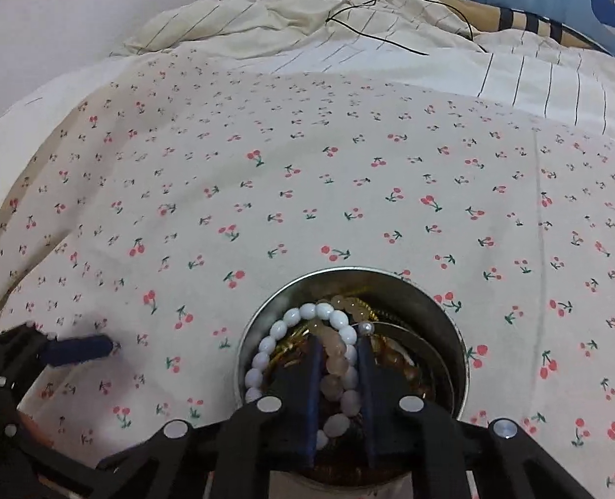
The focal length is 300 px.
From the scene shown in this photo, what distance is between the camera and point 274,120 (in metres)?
0.321

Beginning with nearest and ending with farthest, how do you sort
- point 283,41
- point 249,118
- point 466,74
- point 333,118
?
1. point 333,118
2. point 249,118
3. point 466,74
4. point 283,41

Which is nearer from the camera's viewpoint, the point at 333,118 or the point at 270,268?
the point at 270,268

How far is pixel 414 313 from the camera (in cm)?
13.1

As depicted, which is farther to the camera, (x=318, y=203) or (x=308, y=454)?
(x=318, y=203)

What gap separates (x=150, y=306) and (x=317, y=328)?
0.135 meters

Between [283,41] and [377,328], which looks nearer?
[377,328]

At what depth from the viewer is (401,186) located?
23.4 cm

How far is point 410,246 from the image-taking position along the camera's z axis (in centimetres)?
19.6

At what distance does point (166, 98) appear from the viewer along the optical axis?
1.284 feet

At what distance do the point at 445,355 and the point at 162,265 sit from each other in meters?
0.201

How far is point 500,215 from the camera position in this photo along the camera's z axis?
7.77 inches

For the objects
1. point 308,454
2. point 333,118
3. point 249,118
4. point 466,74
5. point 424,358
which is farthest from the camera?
point 466,74

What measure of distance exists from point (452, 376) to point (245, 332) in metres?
0.092

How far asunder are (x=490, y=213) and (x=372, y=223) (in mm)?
94

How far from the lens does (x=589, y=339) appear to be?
118 millimetres

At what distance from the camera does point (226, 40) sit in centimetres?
53.7

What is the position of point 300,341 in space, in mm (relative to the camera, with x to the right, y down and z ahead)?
(-3, 39, 126)

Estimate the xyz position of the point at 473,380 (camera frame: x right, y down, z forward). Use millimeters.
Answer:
(85, 68, 130)

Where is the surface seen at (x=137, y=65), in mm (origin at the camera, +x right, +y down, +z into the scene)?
(-277, -295, 363)

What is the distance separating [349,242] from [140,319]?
159 millimetres

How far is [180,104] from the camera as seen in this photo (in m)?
0.415

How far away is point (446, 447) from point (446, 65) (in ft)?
1.704
